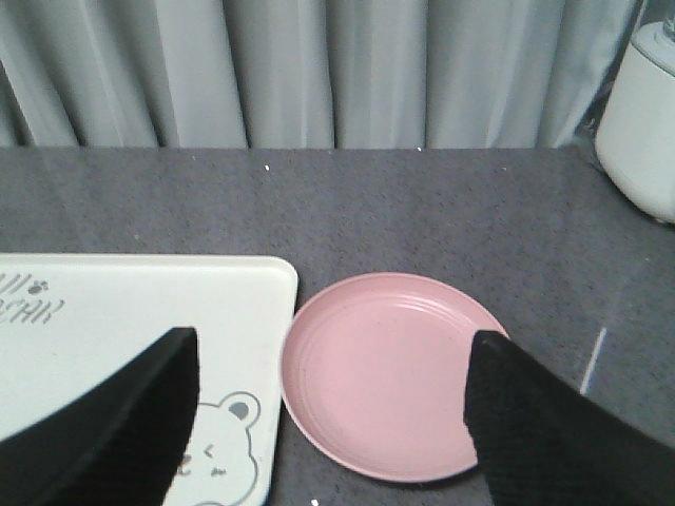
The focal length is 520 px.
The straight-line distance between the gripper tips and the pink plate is 35.4 centimetres.
